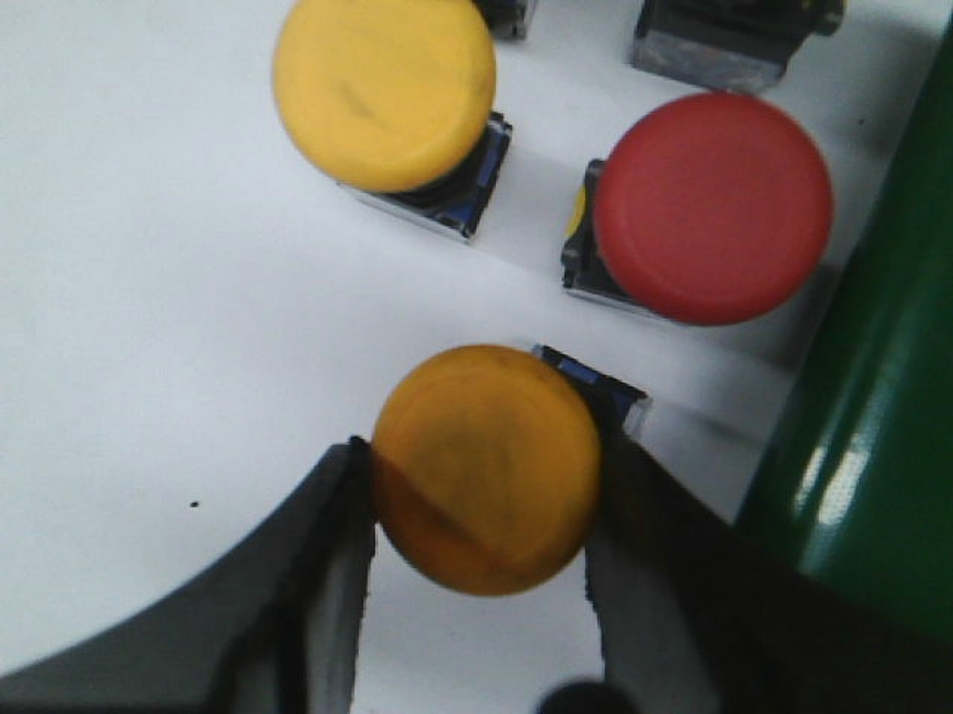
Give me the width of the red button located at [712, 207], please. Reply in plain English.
About 38 mm across.
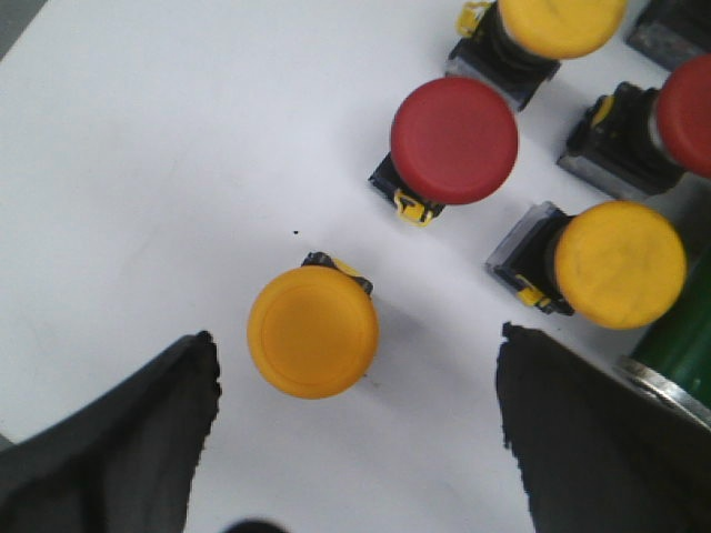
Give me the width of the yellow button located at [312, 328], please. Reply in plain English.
About 37 mm across.
